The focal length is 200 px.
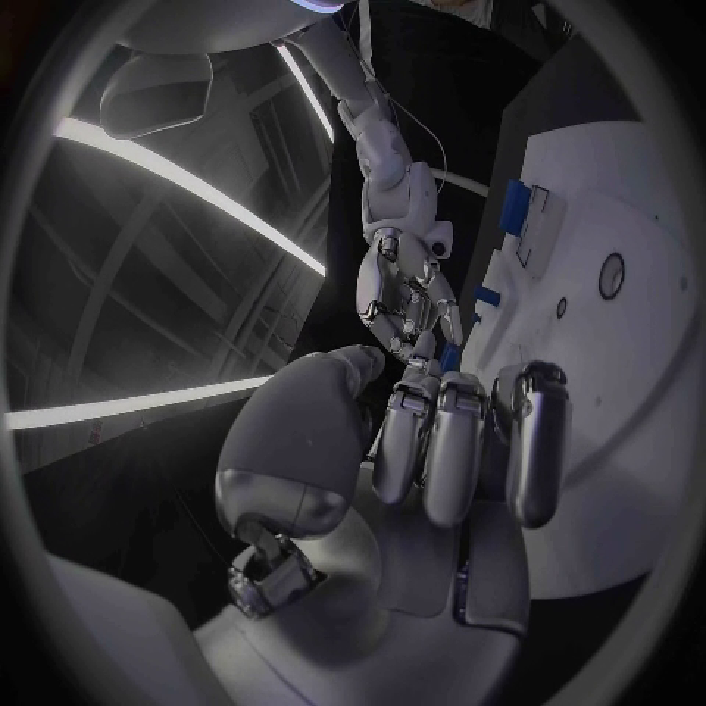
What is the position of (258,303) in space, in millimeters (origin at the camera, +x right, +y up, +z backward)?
(-1469, 607, -2784)

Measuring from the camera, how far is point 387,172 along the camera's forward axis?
191 millimetres

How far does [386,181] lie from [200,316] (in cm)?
259.2

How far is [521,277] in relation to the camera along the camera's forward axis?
17.7cm

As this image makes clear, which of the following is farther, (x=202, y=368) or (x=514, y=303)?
(x=202, y=368)

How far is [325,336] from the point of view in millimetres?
1650

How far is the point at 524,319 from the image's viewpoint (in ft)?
0.510

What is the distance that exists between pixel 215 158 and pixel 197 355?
179.2 centimetres

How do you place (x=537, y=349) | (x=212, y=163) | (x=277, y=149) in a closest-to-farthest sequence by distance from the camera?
(x=537, y=349) < (x=212, y=163) < (x=277, y=149)

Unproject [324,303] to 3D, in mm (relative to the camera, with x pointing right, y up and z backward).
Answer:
(-283, 360, -1757)

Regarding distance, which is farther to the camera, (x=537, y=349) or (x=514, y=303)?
(x=514, y=303)

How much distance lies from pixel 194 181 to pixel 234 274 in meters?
1.580

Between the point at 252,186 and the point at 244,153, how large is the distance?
1.061 ft

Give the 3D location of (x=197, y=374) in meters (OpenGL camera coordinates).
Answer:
(-2.006, -0.204, -2.097)

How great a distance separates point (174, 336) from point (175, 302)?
11.98 inches

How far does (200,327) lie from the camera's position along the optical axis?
6.568 ft

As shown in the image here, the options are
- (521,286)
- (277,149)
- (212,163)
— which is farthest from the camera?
(277,149)

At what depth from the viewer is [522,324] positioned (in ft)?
0.513

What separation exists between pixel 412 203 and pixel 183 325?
252.1cm

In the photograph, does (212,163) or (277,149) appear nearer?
(212,163)

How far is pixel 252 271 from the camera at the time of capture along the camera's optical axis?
2.592 metres

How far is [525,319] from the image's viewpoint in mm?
151

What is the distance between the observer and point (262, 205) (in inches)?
81.55
